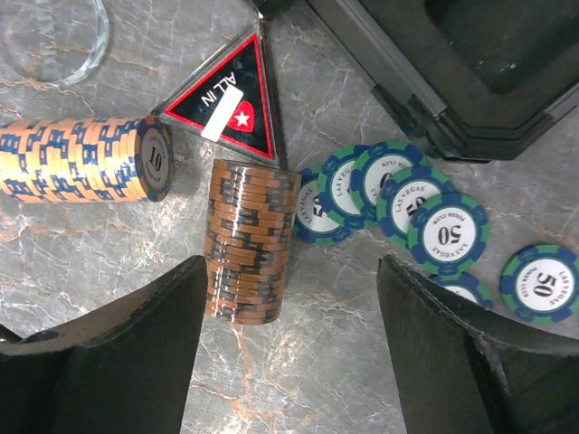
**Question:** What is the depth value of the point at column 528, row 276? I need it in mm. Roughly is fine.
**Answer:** 185 millimeters

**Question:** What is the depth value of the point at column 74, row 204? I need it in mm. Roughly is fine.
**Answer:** 212 millimeters

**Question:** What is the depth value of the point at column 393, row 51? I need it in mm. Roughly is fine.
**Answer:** 120 millimeters

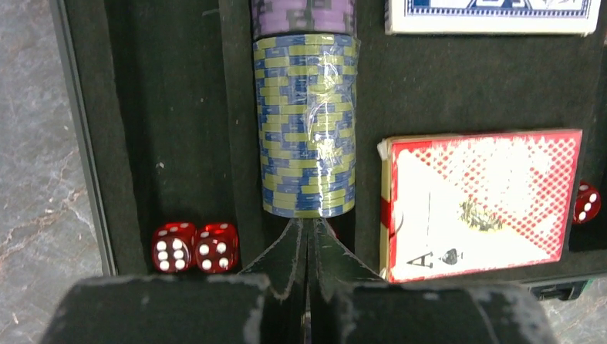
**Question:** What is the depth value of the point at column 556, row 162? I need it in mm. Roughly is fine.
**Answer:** 145 millimeters

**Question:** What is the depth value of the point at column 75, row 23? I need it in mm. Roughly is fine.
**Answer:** 119 millimeters

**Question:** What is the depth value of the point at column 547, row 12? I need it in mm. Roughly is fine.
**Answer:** 131 millimeters

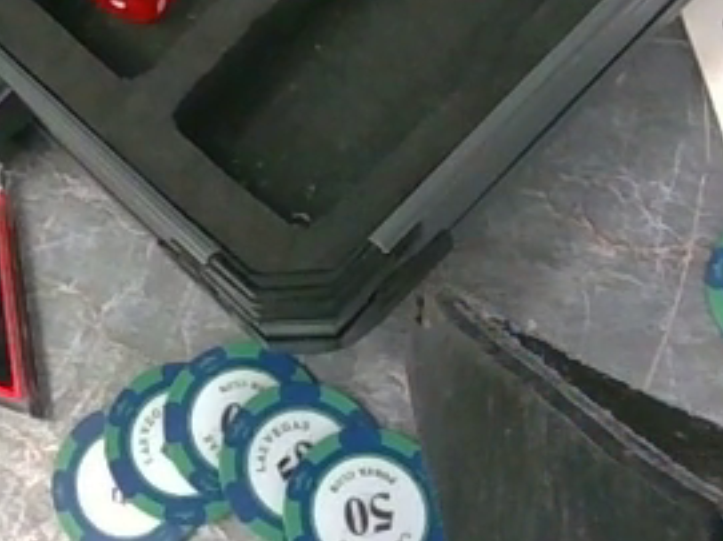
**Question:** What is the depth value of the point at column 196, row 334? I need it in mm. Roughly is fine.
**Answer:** 300 millimeters

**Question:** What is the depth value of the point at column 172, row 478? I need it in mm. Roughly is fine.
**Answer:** 285 millimeters

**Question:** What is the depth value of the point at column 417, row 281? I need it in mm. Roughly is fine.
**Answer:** 271 millimeters

